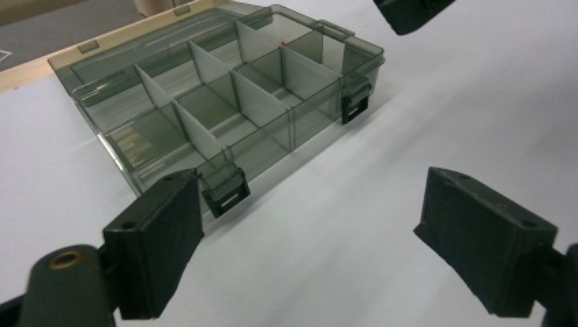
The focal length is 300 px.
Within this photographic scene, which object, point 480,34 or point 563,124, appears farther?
point 480,34

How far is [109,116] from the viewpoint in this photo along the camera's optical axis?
0.238m

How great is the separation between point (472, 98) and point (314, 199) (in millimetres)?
172

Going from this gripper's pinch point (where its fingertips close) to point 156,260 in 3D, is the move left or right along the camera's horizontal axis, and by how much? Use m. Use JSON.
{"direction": "left", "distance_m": 0.042}

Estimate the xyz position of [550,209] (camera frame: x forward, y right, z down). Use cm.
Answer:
(18.1, 16.2, 2.8)

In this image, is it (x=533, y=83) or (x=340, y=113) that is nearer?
(x=340, y=113)

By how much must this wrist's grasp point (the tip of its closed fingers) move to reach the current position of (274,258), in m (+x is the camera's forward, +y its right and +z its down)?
(0.054, -0.018, 0.046)

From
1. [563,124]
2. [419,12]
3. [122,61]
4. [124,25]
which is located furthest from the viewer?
[124,25]

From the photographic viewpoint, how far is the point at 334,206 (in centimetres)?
18.8

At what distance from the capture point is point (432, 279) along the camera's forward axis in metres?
0.157

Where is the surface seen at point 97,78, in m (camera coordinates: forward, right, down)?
(0.282, -0.184, -0.082)

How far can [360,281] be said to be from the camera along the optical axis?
158mm

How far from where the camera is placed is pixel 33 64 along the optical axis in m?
0.356

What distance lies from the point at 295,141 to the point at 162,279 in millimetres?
147

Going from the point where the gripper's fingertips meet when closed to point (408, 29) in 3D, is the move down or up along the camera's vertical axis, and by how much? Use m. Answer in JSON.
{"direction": "up", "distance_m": 0.080}

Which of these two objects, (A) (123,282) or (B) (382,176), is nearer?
(A) (123,282)

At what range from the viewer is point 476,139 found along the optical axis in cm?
22.0

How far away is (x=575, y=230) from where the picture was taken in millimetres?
172

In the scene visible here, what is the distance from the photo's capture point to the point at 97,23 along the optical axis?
1.865 metres

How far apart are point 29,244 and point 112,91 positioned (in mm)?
118

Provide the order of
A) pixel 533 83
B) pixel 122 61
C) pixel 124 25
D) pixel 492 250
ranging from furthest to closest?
1. pixel 124 25
2. pixel 122 61
3. pixel 533 83
4. pixel 492 250

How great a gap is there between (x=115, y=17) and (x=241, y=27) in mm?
2161

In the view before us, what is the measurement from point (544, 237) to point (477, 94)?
23.5cm

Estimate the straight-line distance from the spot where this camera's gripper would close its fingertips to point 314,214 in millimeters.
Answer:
76

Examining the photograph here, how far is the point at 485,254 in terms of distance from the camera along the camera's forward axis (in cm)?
7.0

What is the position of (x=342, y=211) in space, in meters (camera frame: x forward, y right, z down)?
(0.185, 0.034, 0.030)

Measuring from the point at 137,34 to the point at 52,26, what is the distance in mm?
2142
